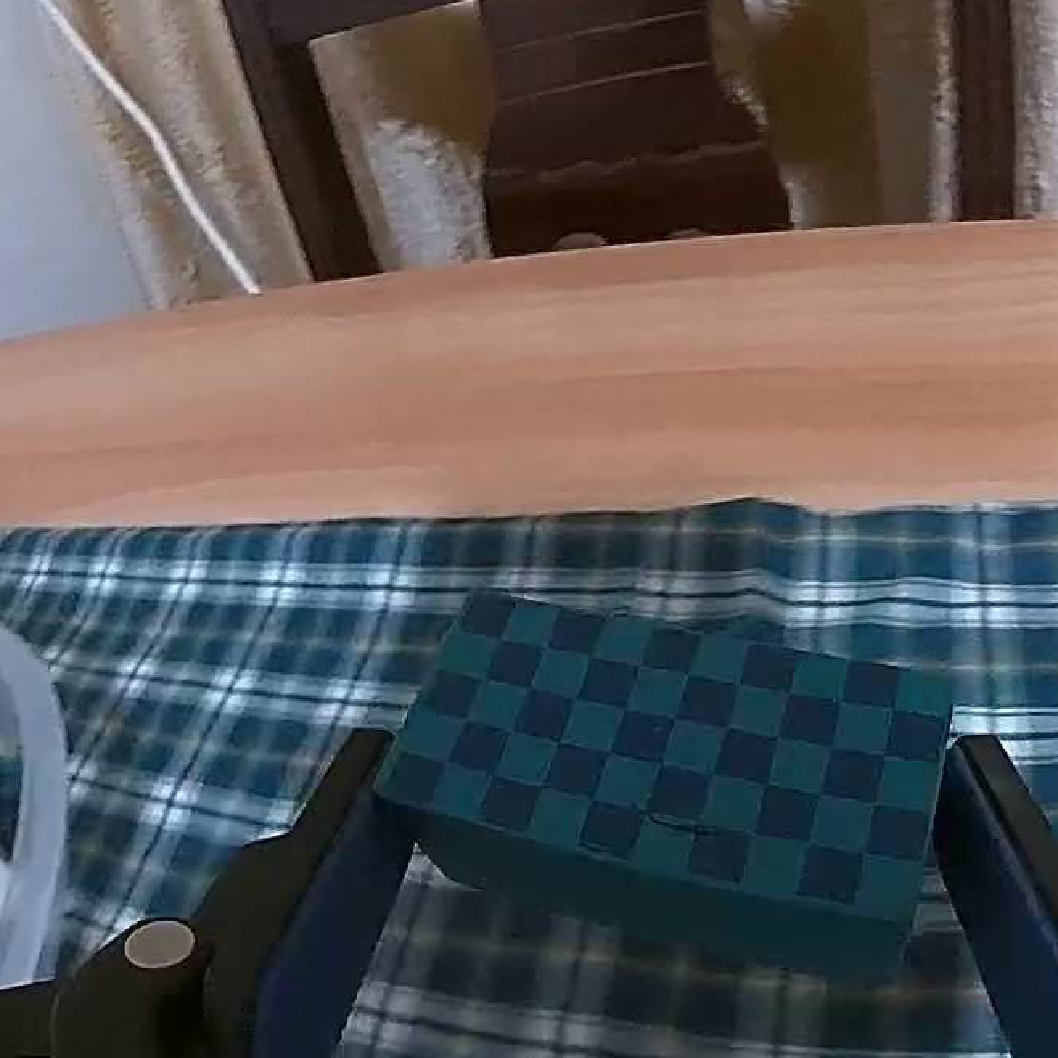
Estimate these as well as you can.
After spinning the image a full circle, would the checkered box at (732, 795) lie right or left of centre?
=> right
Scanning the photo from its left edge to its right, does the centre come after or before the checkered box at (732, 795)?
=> before
